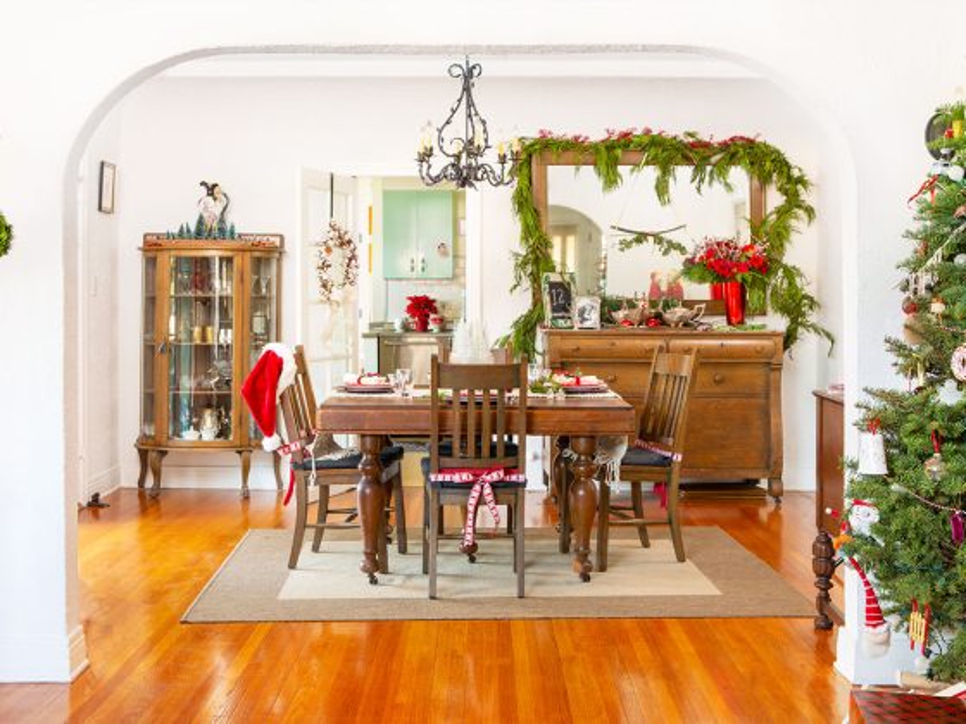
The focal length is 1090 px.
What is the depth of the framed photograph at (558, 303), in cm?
678.1
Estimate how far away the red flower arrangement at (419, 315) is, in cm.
817.2
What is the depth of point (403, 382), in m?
4.910
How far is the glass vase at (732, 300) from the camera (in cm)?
684.0
